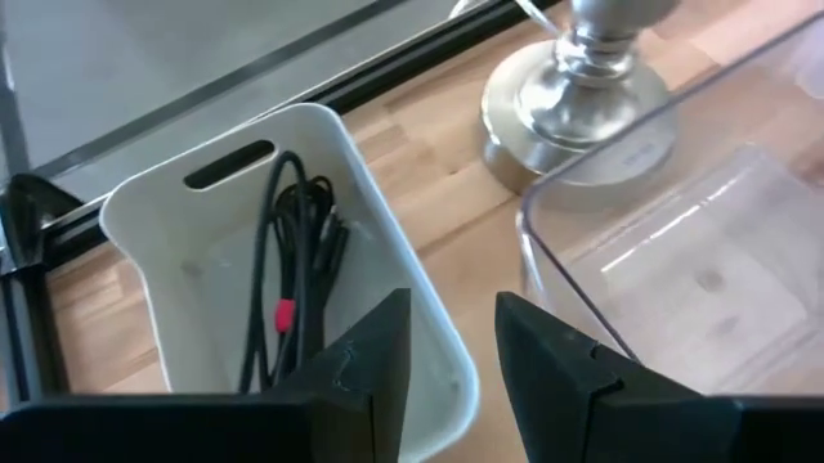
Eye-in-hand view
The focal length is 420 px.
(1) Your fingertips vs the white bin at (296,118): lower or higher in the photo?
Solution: lower
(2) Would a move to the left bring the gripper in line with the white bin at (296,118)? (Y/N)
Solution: Y
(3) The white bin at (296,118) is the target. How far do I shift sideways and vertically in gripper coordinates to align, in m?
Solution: left: 0.081m / up: 0.037m
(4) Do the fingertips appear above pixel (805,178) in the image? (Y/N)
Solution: N
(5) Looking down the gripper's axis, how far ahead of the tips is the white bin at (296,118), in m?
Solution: about 0.157m
